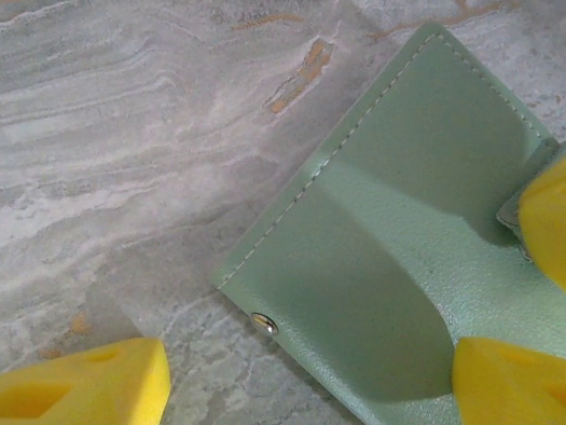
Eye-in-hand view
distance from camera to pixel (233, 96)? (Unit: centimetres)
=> 10.3
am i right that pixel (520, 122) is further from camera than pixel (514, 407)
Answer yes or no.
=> yes
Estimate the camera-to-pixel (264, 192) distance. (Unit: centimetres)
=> 10.3
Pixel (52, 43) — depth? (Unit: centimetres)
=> 9.7
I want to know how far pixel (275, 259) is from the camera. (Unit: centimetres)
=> 8.9
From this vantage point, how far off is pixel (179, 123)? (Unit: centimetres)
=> 10.0
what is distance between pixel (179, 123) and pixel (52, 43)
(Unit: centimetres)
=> 3.3
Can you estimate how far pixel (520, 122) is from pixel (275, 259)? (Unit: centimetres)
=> 6.6
